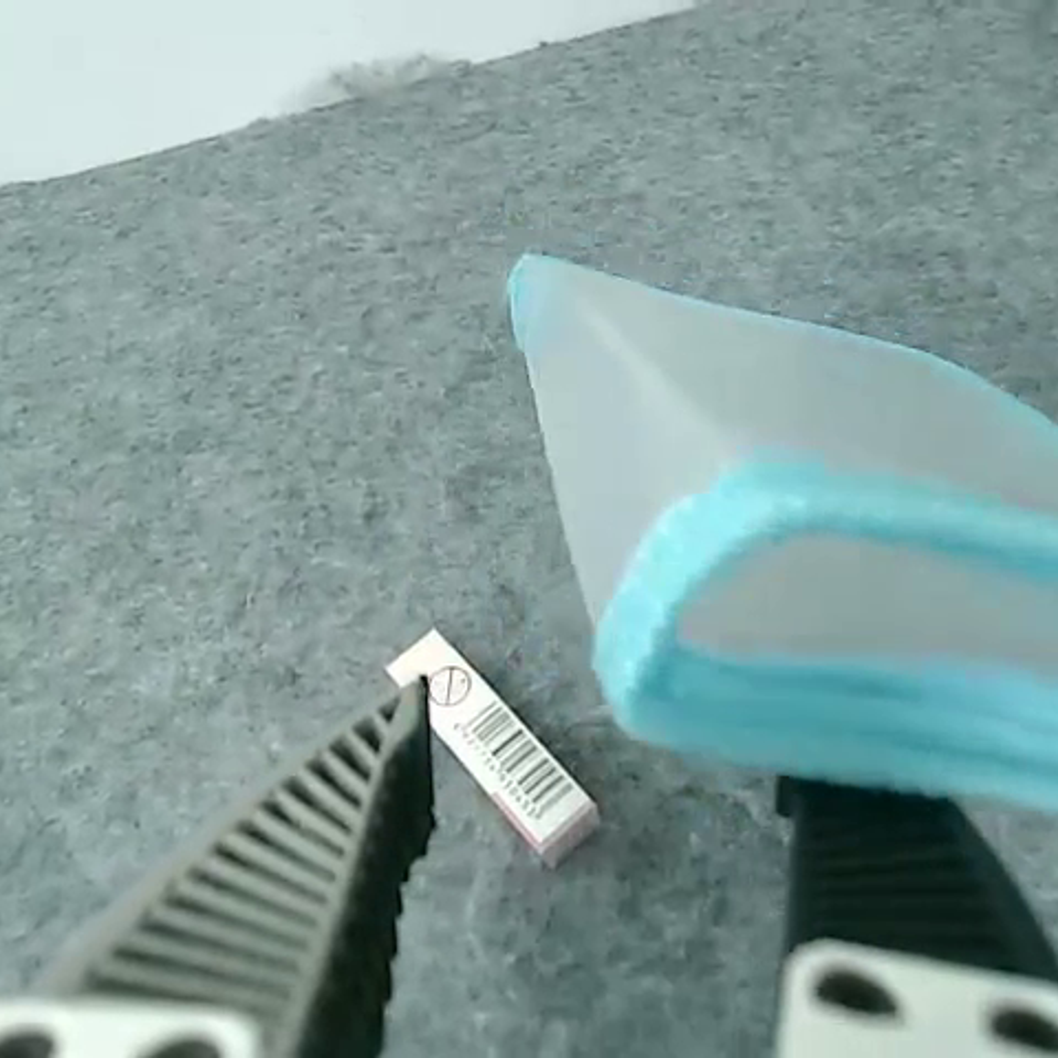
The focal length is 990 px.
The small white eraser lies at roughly 23.0cm from the camera.
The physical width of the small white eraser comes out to 1.7cm.
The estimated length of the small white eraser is 6.4cm.
